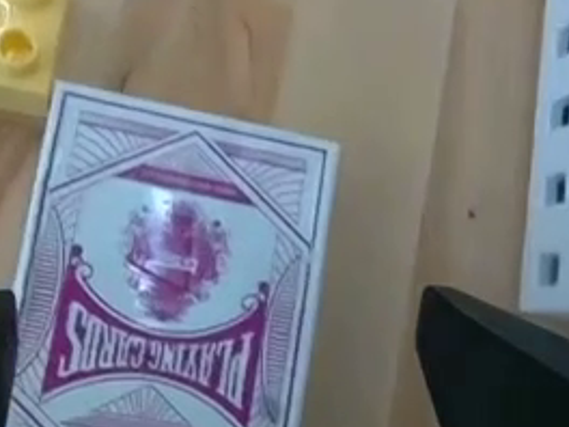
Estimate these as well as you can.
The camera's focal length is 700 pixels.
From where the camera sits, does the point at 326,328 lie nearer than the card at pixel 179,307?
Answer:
nope
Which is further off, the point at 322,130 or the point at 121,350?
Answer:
the point at 322,130
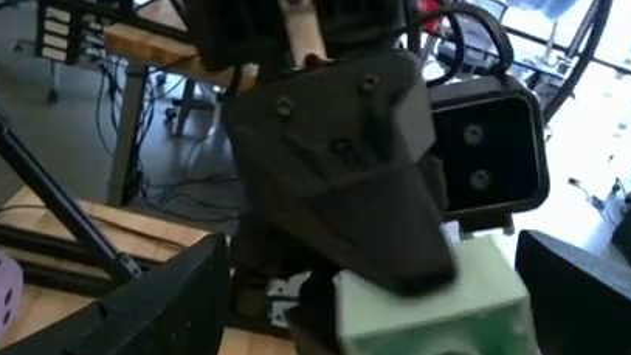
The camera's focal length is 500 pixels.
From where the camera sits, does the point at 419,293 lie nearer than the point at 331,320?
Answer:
yep
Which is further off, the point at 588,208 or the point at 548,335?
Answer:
the point at 588,208
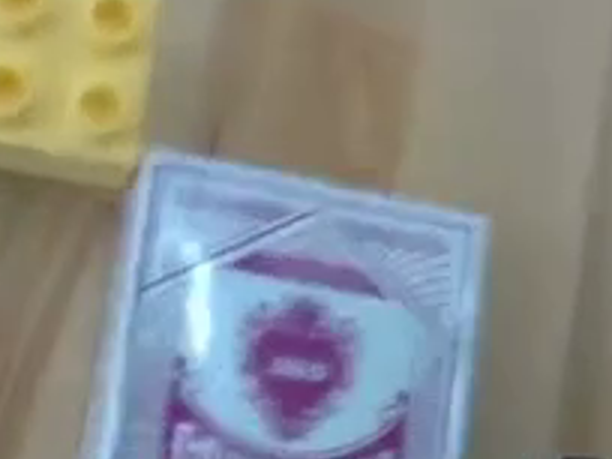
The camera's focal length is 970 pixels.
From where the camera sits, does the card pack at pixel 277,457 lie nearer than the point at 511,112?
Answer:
yep
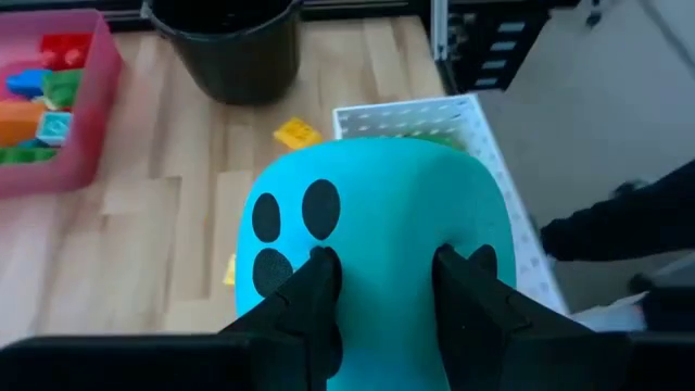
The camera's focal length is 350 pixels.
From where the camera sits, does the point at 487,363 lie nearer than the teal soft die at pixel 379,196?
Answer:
yep
